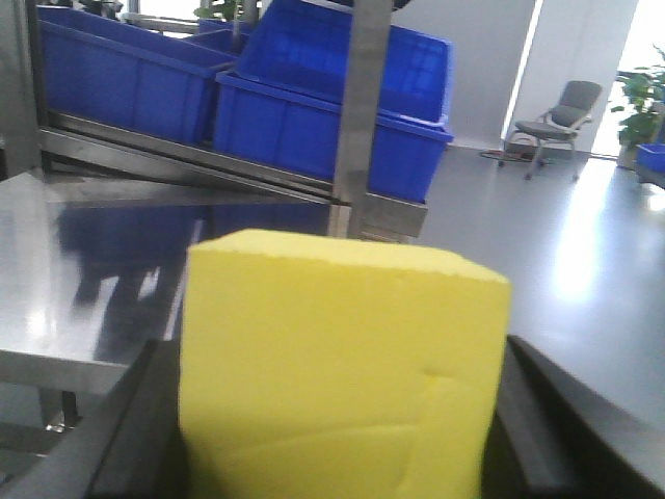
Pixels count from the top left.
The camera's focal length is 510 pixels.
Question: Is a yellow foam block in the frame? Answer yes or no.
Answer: yes

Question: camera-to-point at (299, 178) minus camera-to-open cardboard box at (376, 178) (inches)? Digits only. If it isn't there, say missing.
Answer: missing

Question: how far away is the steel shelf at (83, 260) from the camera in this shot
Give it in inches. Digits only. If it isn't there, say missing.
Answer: 26.1

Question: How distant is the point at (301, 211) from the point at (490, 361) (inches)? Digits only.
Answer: 34.2

